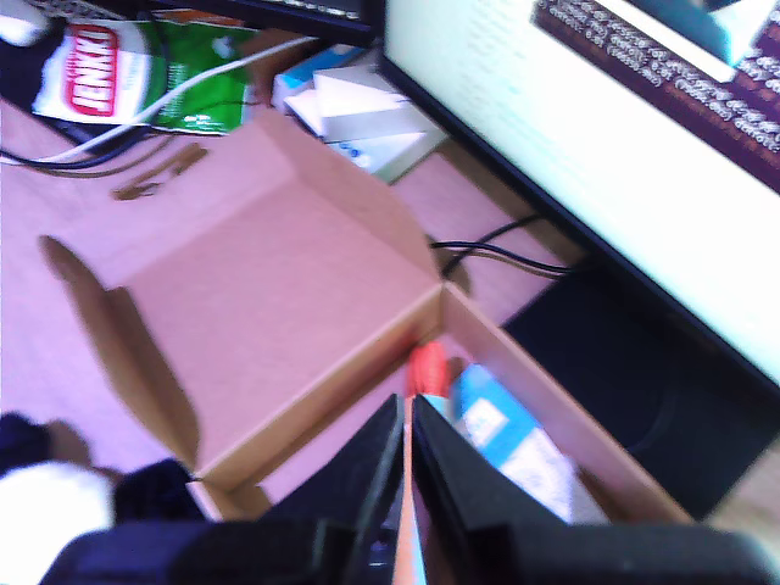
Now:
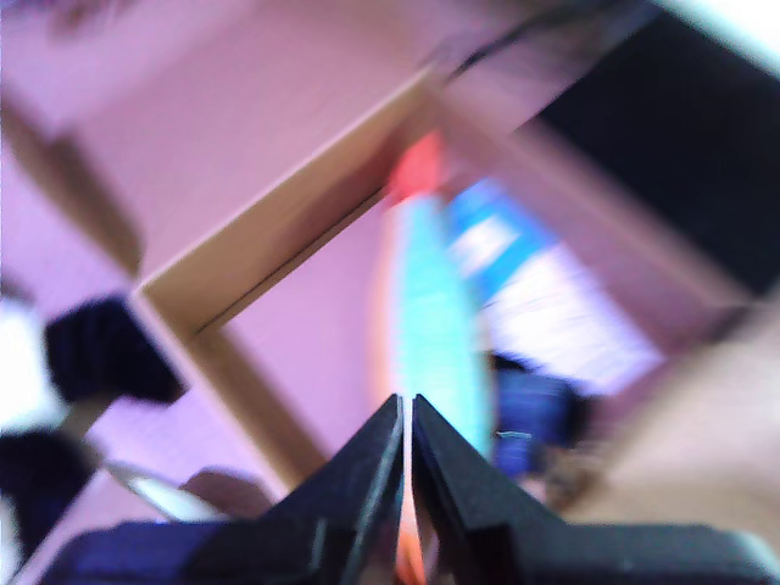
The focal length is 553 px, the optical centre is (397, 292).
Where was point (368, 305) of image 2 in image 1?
hidden
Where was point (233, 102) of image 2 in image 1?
[275, 286]
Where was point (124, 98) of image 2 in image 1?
[176, 260]
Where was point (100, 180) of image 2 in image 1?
[157, 352]
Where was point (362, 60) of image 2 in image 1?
[388, 260]
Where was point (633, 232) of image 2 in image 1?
[605, 453]
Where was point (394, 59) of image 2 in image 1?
[416, 270]
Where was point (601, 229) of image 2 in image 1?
[580, 444]
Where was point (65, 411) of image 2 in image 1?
hidden
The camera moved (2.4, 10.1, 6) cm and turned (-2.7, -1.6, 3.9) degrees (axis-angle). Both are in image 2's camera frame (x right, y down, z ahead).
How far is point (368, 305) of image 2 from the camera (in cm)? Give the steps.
Match in image 1: hidden, so can't triangulate
Depth ≈ 33.3 cm
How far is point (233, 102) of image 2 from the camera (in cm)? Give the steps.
Match in image 1: (275, 286)
Lens distortion: small
Without the rotation = (275, 286) rotated by (2.7, 1.6, -3.9) degrees = (290, 268)
Parallax in y = 268 - 102 = 166 px
Pixels from centre = 268 - 292 = -24 px
Depth = (focal length × move down - pixels from centre × move ahead) / parallax = (553 × 10.1 - (-24) × 6) / 166 = (5585.3 - (-144)) / 166 = 5729.3 / 166 = 34.5 cm
